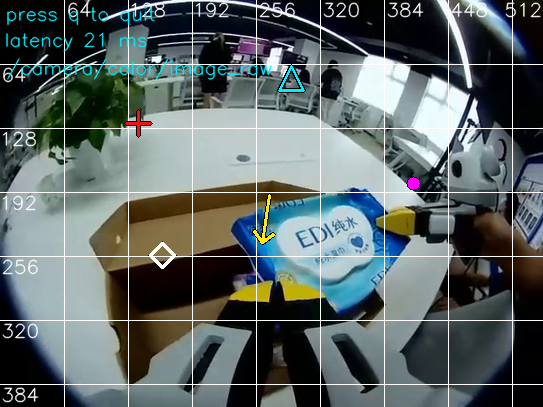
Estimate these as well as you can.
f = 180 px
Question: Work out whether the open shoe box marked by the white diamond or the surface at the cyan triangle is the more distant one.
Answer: the surface at the cyan triangle

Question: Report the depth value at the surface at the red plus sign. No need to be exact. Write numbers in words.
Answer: fifty-nine centimetres

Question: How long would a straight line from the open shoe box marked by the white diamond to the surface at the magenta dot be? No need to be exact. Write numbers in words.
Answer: two hundred sixty-seven centimetres

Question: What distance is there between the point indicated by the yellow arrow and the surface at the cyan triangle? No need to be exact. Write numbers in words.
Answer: four hundred eight centimetres

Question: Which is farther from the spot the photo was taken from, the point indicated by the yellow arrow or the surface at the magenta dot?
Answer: the surface at the magenta dot

